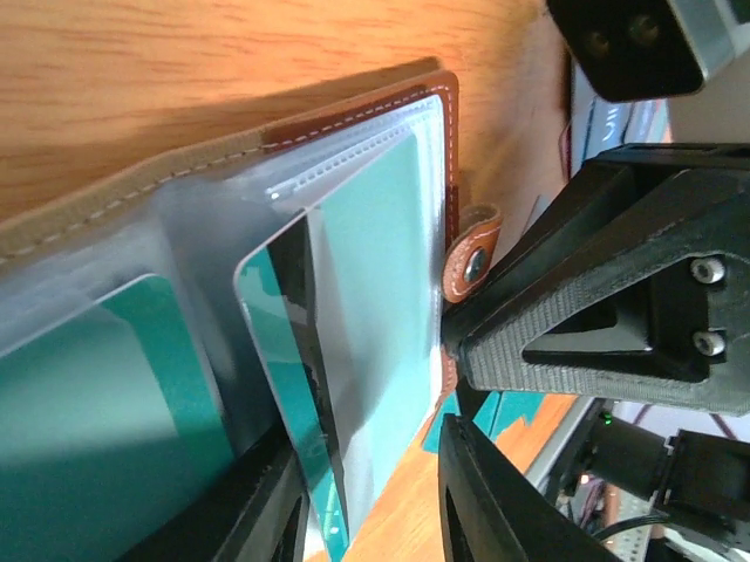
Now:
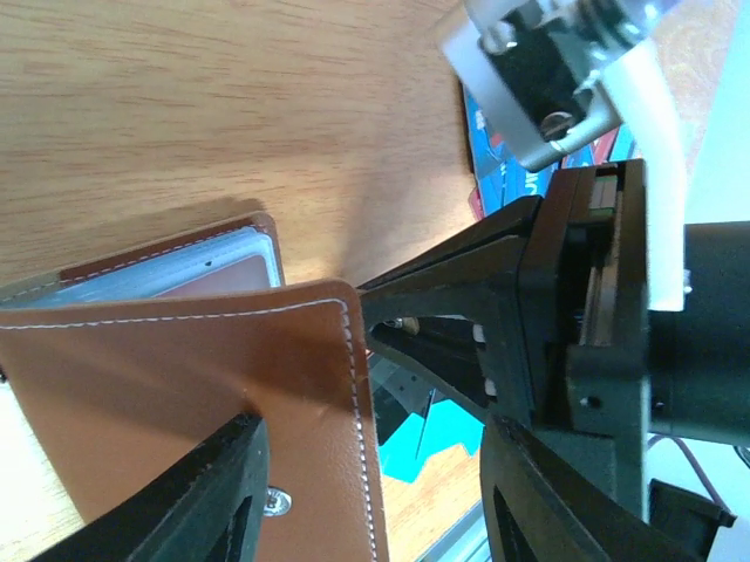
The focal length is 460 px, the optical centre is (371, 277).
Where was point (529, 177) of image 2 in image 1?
[610, 114]
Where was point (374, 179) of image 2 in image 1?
[488, 110]
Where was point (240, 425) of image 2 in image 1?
on the gripper
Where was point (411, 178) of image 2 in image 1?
[519, 111]
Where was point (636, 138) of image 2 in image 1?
moved
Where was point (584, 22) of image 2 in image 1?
out of view
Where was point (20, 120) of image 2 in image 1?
out of view
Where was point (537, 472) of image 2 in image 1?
on the gripper
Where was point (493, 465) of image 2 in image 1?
on the gripper
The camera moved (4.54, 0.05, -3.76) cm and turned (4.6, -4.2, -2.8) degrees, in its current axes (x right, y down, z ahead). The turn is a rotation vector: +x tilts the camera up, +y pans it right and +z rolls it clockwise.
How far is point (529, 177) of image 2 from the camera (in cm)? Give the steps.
Same point in image 1: (610, 114)
Lens distortion: small
With the camera's turn undone = (610, 114) rotated by (-4.6, 4.2, 2.8) degrees = (655, 161)
Disparity in x = 655 - 529 = 126 px
Pixels from centre = 655 - 371 = 284 px
Depth = (focal length * move right - pixels from centre * move ahead) / disparity = (460 * 4.54 - 284 * (-3.76)) / 126 = (2088.4 - (-1067.84)) / 126 = 3156.24 / 126 = 25.0 cm
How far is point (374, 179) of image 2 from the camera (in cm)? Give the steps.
Same point in image 1: (488, 110)
Lens distortion: small
With the camera's turn undone = (488, 110) rotated by (-4.6, 4.2, 2.8) degrees = (528, 154)
Disparity in x = 528 - 374 = 154 px
Pixels from centre = 528 - 371 = 157 px
Depth = (focal length * move right - pixels from centre * move ahead) / disparity = (460 * 4.54 - 157 * (-3.76)) / 154 = (2088.4 - (-590.32)) / 154 = 2678.72 / 154 = 17.4 cm
